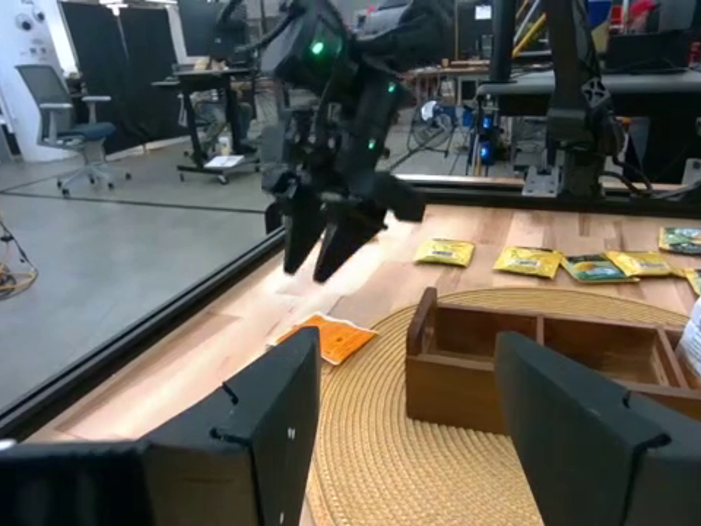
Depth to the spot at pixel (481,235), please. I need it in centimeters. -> About 59.9 cm.
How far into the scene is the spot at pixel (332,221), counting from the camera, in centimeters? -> About 41.7 cm.
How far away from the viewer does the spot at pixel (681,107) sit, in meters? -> About 0.889 m.
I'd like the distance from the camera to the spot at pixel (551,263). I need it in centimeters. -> About 50.5 cm.
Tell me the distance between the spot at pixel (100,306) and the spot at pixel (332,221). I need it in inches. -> About 80.3 in.
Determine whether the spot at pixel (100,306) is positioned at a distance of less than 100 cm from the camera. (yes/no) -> No.
